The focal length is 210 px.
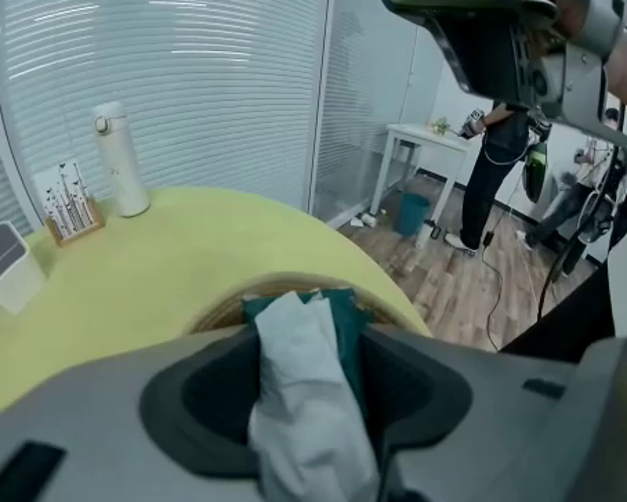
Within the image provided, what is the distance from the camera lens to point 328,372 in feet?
0.29

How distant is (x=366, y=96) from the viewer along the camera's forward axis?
982 millimetres

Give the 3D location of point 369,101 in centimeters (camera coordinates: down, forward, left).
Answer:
(-88.0, 102.8, -34.2)

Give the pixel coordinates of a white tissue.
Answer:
[304, 426]

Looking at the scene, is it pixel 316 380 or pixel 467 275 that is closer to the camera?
pixel 316 380

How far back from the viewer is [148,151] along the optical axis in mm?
426

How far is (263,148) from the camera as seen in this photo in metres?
0.71

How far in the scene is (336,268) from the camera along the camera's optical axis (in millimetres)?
285

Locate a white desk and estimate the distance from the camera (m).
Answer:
(420, 141), 1.220 m

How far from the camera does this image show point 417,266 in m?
1.40

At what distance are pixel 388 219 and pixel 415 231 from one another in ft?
0.93

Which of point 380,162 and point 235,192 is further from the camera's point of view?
point 380,162

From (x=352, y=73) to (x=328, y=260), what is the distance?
1.04 metres

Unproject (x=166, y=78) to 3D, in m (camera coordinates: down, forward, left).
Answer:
(-0.429, 0.349, 0.377)

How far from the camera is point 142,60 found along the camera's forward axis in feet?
0.92

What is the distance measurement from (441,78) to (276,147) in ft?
8.86

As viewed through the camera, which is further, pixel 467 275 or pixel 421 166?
pixel 421 166

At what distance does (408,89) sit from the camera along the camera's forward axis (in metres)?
1.31

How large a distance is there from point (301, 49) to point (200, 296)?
0.87 metres
